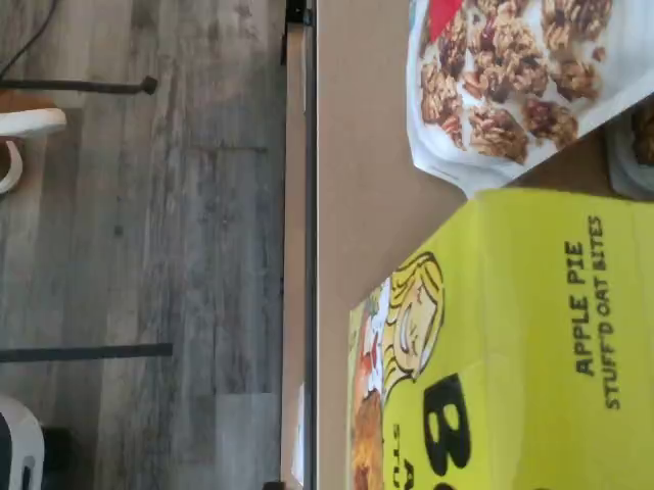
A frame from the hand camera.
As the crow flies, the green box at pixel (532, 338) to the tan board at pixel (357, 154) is 193 mm.
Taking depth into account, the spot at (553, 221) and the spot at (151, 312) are 927 mm apart.
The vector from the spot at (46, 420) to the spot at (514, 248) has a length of 958 mm.
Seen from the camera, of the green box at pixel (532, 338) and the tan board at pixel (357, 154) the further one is the tan board.
